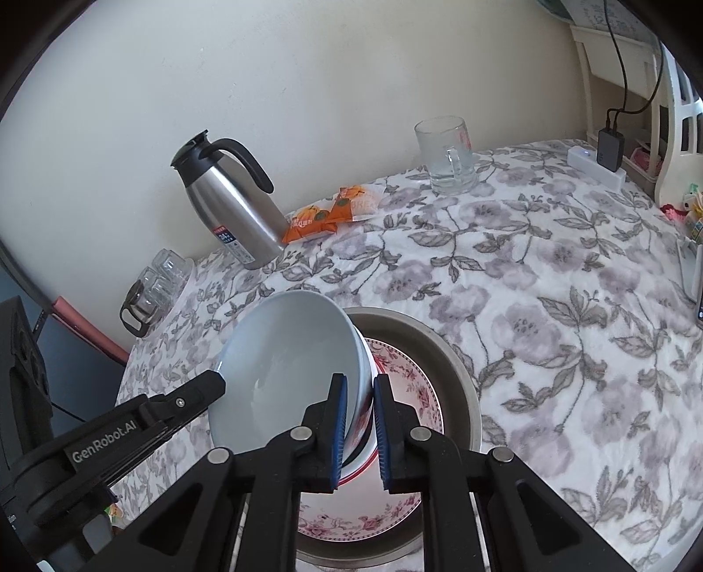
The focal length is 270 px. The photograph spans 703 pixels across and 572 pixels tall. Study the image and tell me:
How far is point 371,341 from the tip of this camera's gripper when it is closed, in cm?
10.5

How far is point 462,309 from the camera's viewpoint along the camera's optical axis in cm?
27.4

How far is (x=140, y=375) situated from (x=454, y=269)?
2.328 ft

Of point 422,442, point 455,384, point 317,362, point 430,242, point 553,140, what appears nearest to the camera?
point 422,442

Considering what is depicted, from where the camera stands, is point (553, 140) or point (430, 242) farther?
point (553, 140)

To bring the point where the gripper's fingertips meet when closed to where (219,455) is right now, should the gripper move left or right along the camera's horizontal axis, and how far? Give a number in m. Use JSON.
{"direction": "left", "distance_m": 0.041}

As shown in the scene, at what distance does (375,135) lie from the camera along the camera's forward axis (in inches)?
17.82

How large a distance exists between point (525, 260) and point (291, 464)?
0.310 m

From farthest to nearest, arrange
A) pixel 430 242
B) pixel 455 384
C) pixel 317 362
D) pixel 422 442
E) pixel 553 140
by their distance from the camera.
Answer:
pixel 553 140 → pixel 430 242 → pixel 455 384 → pixel 317 362 → pixel 422 442

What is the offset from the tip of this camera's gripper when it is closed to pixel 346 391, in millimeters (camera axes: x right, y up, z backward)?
(-5, 4, 25)

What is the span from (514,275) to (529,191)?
17.5cm

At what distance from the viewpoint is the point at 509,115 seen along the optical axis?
0.379m

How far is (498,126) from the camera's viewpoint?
1.323ft

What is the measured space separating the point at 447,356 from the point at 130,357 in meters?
0.834

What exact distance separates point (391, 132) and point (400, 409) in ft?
1.728

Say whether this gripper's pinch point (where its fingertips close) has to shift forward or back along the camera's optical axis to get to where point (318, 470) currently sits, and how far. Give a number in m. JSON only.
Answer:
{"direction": "back", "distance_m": 0.063}

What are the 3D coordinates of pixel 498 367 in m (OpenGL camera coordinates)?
(0.133, -0.053, -0.225)

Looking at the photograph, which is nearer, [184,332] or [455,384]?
[455,384]

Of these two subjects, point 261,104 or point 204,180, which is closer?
point 204,180

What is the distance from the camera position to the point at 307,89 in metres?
0.371

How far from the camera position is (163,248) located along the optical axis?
65.1cm

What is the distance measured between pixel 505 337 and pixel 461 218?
0.183 meters

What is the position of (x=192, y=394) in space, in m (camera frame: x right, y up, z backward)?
(-0.091, -0.047, -0.125)

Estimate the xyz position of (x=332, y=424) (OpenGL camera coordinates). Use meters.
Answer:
(-0.008, -0.038, -0.084)

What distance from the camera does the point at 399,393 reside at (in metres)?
0.221

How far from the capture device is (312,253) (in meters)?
0.440

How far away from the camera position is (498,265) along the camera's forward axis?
0.917ft
